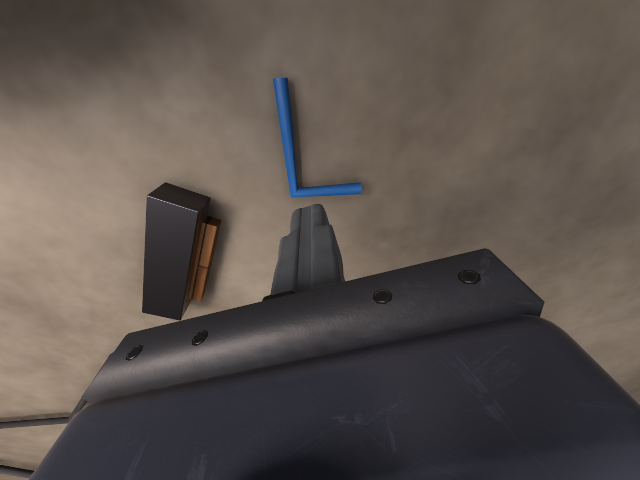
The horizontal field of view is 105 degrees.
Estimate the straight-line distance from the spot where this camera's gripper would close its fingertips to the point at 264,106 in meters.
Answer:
0.198

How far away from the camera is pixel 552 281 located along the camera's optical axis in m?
0.455

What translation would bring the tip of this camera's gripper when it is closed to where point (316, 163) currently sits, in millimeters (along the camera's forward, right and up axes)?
(165, 1, 87)

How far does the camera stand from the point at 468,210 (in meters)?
0.366

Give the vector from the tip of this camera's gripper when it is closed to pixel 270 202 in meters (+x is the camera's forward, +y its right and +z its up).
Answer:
(0.192, -0.065, 0.040)

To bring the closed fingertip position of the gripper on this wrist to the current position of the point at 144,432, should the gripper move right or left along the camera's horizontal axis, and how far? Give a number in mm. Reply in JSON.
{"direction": "left", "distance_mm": 30}

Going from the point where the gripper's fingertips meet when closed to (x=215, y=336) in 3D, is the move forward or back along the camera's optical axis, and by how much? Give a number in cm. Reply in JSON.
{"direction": "back", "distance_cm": 8.9}

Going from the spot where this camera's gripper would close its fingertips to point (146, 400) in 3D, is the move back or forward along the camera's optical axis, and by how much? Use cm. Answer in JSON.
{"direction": "back", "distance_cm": 10.0}

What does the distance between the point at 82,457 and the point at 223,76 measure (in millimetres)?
314

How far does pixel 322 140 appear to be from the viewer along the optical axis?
1.000ft

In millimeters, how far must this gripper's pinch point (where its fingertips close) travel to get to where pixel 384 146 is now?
208

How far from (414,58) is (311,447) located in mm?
335

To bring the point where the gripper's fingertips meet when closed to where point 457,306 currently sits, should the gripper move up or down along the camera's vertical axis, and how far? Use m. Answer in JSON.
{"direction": "down", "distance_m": 0.027}

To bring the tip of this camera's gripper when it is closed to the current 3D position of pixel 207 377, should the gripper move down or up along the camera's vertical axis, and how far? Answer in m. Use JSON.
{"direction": "down", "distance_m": 0.046}

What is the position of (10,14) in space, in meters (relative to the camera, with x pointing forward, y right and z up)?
(0.233, -0.294, 0.214)

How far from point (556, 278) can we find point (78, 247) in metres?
0.812

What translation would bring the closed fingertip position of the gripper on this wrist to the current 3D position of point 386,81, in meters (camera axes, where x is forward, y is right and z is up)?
(0.118, 0.079, 0.164)

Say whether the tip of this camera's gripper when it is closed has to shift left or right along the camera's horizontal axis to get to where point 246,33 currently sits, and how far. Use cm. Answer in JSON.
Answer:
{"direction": "left", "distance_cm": 6.8}

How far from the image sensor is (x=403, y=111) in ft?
0.952

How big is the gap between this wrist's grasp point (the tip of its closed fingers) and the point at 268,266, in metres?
0.274
